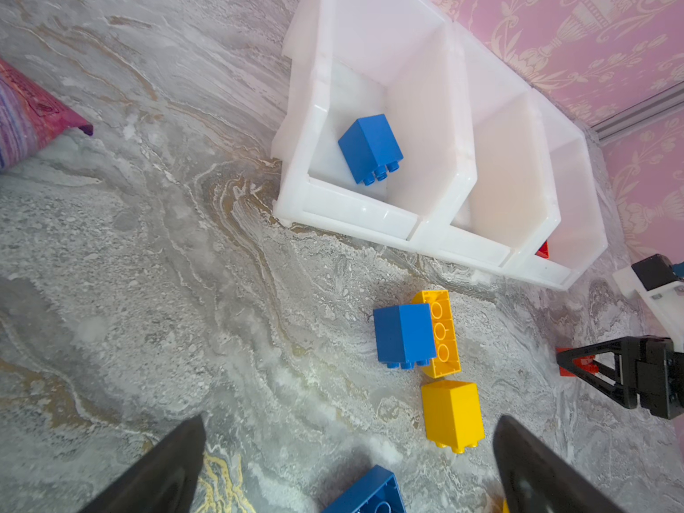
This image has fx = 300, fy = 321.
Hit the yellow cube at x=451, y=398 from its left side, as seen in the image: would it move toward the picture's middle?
no
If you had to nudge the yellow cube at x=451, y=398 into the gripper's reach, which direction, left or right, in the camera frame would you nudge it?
left
